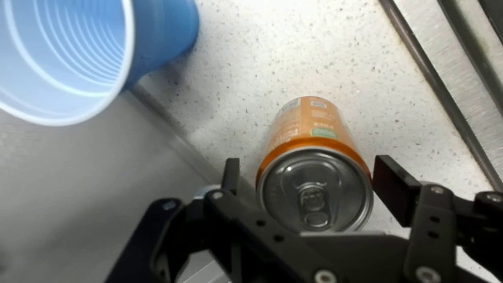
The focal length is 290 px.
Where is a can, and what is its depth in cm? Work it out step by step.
Position in the image: (315, 195)
Opposite edges: (260, 164), (366, 164)
Size in pixels = 366 - 260 = 106 px
Real size ~ 5.1 cm
Depth = focal length * real size / size in pixels = 290 * 5.1 / 106 = 14.0 cm
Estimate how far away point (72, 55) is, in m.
0.17
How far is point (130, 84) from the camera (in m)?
0.12
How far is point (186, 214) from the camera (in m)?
0.11
